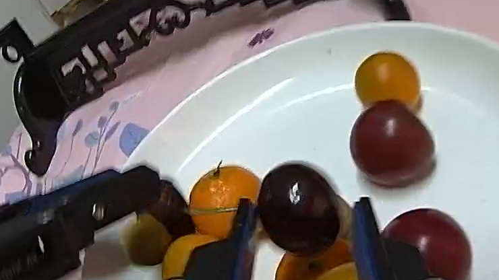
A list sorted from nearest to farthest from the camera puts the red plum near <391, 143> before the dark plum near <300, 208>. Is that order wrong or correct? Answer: Wrong
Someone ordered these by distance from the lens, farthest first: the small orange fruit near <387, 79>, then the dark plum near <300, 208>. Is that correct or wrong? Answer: Correct
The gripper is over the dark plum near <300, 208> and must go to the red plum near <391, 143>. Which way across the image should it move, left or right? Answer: Right
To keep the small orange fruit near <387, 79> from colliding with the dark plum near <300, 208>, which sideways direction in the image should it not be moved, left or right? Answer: Left
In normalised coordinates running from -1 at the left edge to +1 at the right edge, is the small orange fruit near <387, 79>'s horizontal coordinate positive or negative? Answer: Positive
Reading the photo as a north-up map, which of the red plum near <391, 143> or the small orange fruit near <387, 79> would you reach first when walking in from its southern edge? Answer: The red plum
